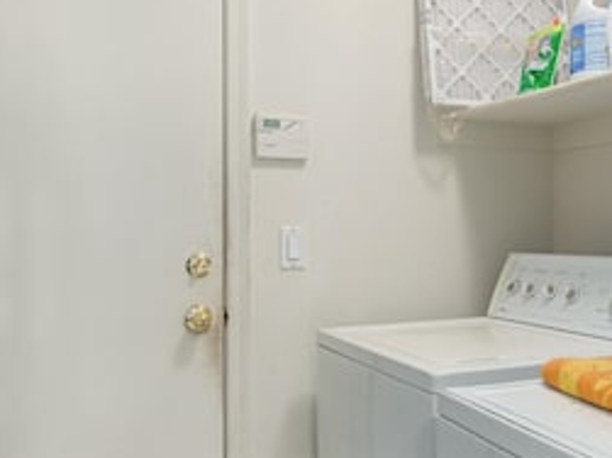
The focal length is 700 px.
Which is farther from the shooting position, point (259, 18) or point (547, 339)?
point (259, 18)

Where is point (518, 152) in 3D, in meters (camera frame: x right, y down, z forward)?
(0.71, -0.26, 2.26)

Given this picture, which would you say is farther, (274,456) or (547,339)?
(274,456)

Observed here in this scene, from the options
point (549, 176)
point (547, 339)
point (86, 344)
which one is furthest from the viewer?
point (549, 176)

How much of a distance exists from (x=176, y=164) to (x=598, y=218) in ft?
4.09

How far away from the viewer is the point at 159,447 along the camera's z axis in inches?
76.8

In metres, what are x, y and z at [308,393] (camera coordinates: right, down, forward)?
(0.02, 0.47, 2.04)

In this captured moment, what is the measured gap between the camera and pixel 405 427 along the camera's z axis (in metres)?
1.37

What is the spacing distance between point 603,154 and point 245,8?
44.7 inches

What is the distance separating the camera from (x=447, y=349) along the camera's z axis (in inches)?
59.6

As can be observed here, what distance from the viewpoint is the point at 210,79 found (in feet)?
6.52

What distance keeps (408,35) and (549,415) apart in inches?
56.3

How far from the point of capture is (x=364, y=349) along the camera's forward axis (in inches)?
63.1

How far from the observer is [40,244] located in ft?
6.18

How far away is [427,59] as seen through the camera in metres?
2.06

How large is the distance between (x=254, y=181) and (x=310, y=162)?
17 centimetres

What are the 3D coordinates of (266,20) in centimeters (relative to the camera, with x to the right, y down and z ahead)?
(-9, -59, 202)

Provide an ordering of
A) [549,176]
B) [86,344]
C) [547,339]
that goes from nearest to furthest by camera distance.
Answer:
[547,339]
[86,344]
[549,176]

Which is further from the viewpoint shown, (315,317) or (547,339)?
(315,317)

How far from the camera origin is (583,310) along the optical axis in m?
1.69

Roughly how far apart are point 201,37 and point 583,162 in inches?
47.7

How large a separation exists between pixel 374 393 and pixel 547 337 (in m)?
0.46

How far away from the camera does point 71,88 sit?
1902 mm
